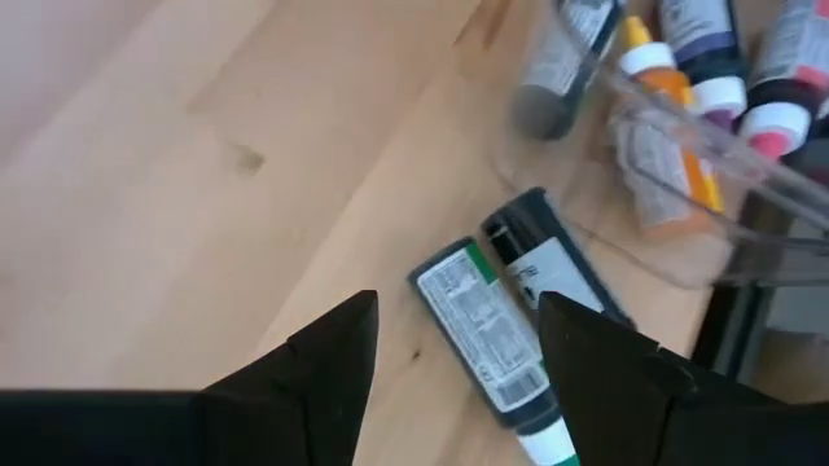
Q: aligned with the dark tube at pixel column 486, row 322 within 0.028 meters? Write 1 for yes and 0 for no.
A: 0
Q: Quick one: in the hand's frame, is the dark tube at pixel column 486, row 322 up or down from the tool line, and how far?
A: Move the gripper 0.040 meters down.
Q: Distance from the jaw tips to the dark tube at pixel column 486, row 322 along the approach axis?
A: 0.060 meters in the pointing direction.
